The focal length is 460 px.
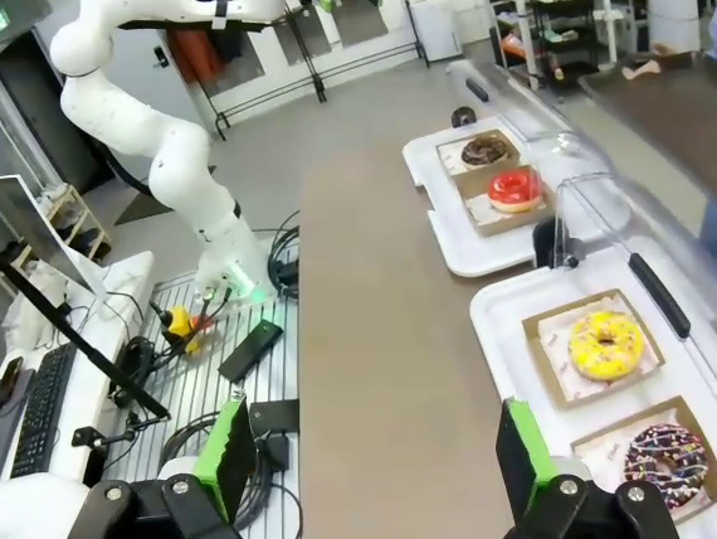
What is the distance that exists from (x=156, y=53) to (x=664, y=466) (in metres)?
3.829

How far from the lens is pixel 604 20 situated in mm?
2748

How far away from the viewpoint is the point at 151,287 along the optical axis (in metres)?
1.208

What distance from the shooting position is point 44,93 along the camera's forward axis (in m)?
3.666

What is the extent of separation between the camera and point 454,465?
1.551 ft

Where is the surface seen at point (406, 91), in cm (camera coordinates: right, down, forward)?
(38.3, -139.7, 338.3)

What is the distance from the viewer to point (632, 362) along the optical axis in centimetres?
44.8

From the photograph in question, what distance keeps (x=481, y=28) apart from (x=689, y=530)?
4.330 m

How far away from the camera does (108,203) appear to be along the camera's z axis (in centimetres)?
399.8

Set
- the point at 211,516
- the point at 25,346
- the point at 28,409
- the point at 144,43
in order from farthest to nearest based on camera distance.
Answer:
1. the point at 144,43
2. the point at 25,346
3. the point at 28,409
4. the point at 211,516

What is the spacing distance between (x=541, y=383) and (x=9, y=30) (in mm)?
4498

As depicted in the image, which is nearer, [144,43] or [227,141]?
[144,43]

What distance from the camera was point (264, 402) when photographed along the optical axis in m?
0.788

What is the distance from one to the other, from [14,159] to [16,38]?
123.3 centimetres

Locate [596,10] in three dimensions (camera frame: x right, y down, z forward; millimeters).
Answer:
(1808, -1958, 2723)

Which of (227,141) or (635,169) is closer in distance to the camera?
(635,169)

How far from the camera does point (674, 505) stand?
31.4cm

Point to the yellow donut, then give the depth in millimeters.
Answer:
(606, 345), 474 millimeters
